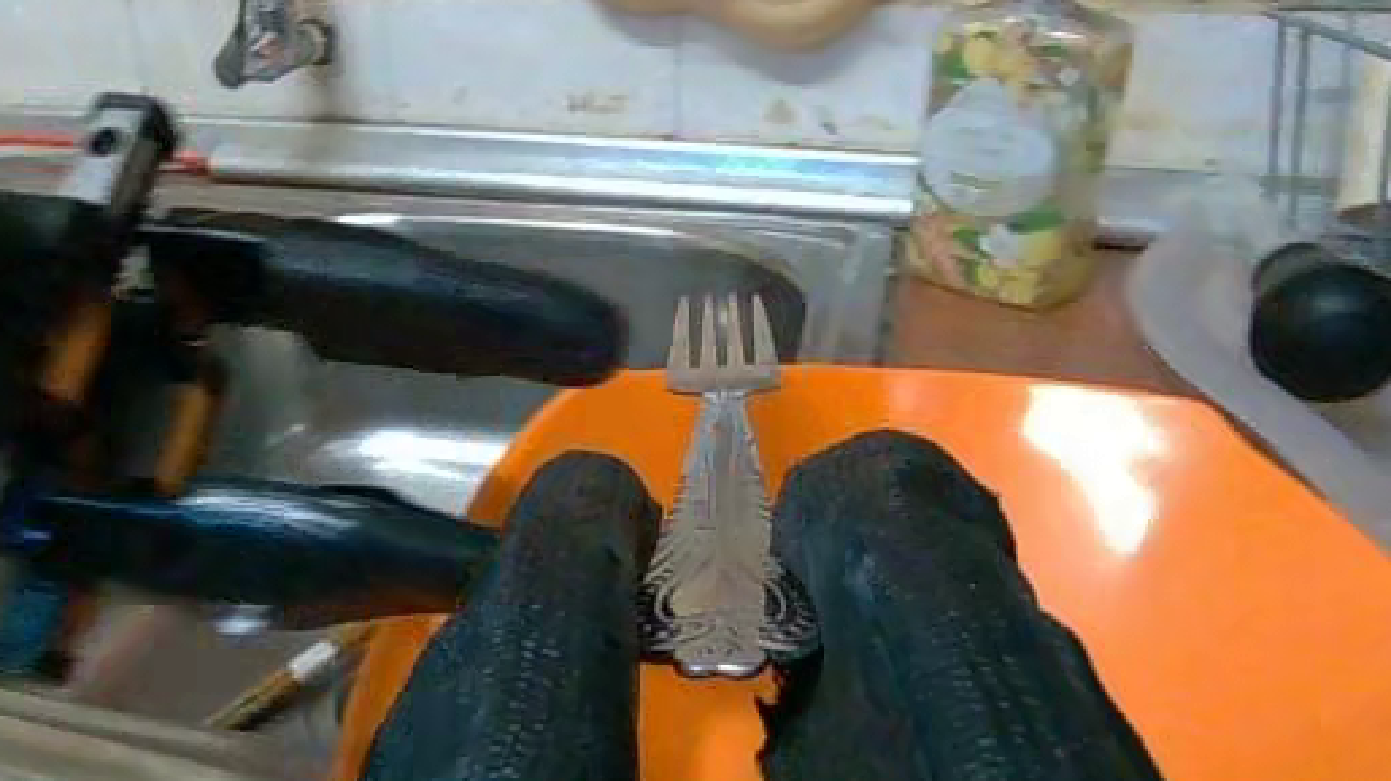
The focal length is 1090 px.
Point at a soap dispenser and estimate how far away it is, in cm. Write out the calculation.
Location: (1027, 79)
Opposite edges: (936, 60), (1121, 95)
Span in the image = sqrt((1121 - 936)^2 + (95 - 60)^2) = 188 px
Real span: about 7.7 cm
Distance = focal length * real span / span in the image = 1090 * 7.7 / 188 = 44.6 cm
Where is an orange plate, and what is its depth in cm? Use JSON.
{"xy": [1335, 706], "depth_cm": 19.7}
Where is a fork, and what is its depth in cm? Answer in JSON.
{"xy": [722, 617], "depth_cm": 9.1}
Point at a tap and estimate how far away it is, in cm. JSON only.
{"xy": [271, 39], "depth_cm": 63.0}
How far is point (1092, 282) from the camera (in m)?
0.496
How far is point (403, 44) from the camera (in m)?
0.669
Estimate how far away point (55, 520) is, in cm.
15.9
